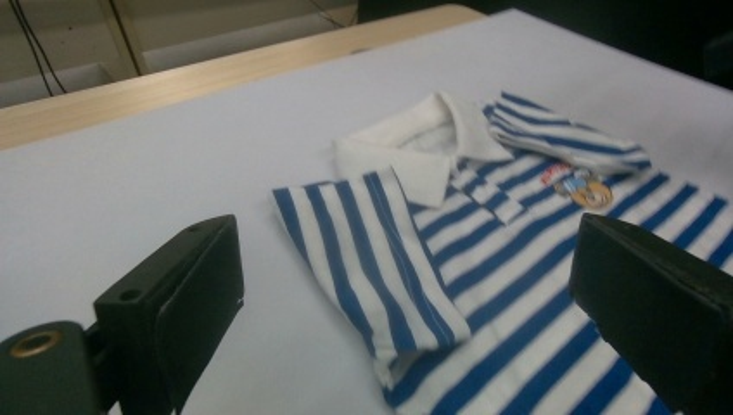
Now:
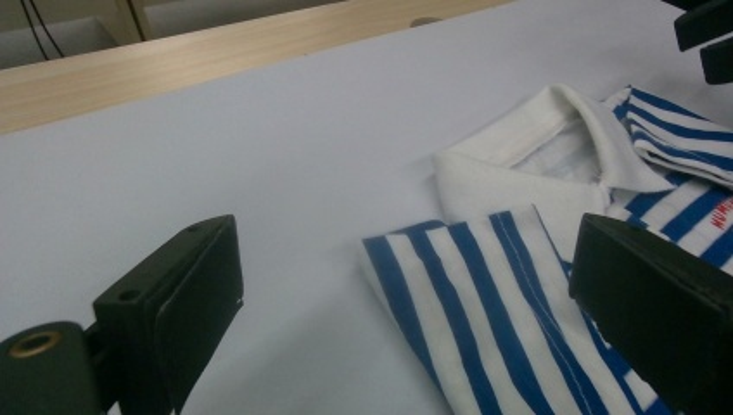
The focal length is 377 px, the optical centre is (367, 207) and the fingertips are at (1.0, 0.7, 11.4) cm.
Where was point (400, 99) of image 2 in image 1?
[323, 105]
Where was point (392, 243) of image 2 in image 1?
[291, 191]
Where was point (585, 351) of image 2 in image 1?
[414, 253]
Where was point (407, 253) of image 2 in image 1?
[300, 196]
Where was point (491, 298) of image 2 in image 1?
[357, 223]
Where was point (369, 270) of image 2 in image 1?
[274, 208]
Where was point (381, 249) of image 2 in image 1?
[283, 195]
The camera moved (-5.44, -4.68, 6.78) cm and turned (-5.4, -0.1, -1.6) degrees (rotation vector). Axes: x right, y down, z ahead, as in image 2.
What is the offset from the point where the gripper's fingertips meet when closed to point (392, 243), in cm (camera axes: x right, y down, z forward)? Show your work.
Same point in image 1: (291, 191)
Lens distortion: small
With the camera's turn undone = (291, 191) rotated by (5.4, 0.1, 1.6) degrees = (292, 153)
Disparity in x = 292 − 392 = -100 px
Pixels from centre = 292 − 367 = -75 px
Depth = (focal length × move right − pixels from centre × move ahead) / disparity = (377 × (-5.44) − (-75) × 6.78) / (-100) = (-2050.88 − (-508.5)) / (-100) = -1542.38 / (-100) = 15.4 cm
Right of the camera = (x − centre x) × depth / focal length = (392 − 367) × 15.4 / 377 = 1.0 cm
Down from the camera = (y − centre y) × depth / focal length = (243 − 207) × 15.4 / 377 = 1.5 cm
Offset = (right, down, depth) − fingertips = (1.0, 1.5, 15.4) − (1.0, 0.7, 11.4) = (0.0, 0.8, 4.0) cm
Is that point where the fingertips would close? no
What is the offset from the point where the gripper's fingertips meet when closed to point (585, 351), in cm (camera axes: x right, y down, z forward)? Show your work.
Same point in image 1: (414, 253)
Lens distortion: small
With the camera's turn undone = (414, 253) rotated by (5.4, 0.1, 1.6) degrees = (414, 219)
Disparity in x = 414 − 585 = -171 px
Pixels from centre = 414 − 367 = 47 px
Depth = (focal length × move right − pixels from centre × move ahead) / disparity = (377 × (-5.44) − 47 × 6.78) / (-171) = (-2050.88 − 318.66) / (-171) = -2369.54 / (-171) = 13.9 cm
Right of the camera = (x − centre x) × depth / focal length = (585 − 367) × 13.9 / 377 = 8.0 cm
Down from the camera = (y − centre y) × depth / focal length = (351 − 207) × 13.9 / 377 = 5.3 cm
Offset = (right, down, depth) − fingertips = (8.0, 5.3, 13.9) − (1.0, 0.7, 11.4) = (7.0, 4.6, 2.5) cm
Is that point where the fingertips would close? no
